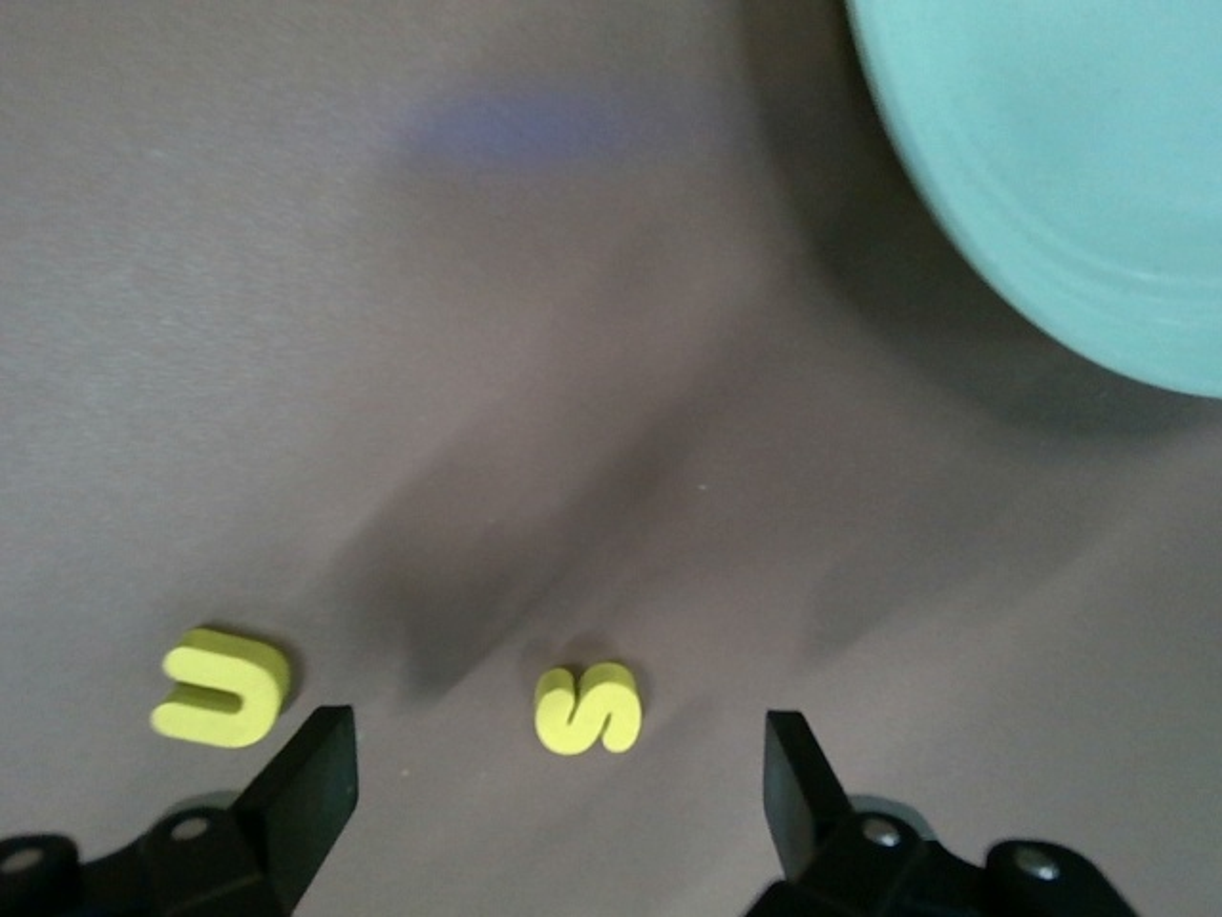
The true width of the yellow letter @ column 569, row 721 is 2.4 centimeters.
